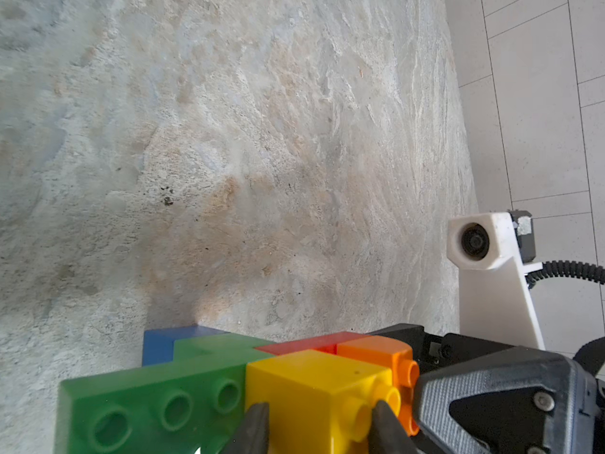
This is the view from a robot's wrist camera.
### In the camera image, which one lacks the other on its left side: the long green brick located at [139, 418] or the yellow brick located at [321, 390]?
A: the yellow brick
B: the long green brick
B

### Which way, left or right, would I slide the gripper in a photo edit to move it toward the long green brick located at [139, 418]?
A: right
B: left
B

